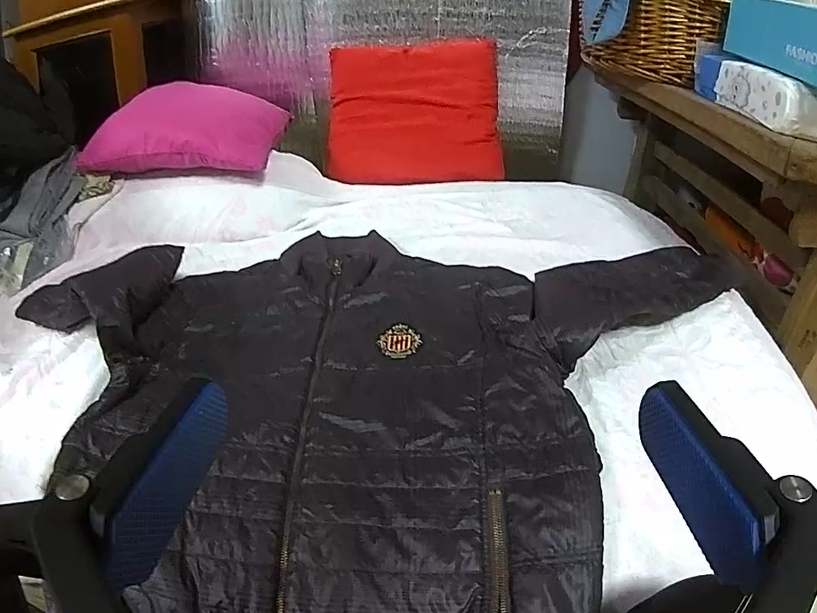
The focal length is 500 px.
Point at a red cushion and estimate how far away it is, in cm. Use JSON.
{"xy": [417, 114], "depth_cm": 108.6}
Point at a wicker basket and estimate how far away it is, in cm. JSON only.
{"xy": [655, 21], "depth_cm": 74.9}
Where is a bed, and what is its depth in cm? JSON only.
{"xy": [341, 215], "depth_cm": 85.9}
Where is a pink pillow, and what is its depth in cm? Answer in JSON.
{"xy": [183, 138], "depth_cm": 79.1}
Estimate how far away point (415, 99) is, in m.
1.10
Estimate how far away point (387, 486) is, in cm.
35.4
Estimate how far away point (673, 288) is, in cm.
59.0
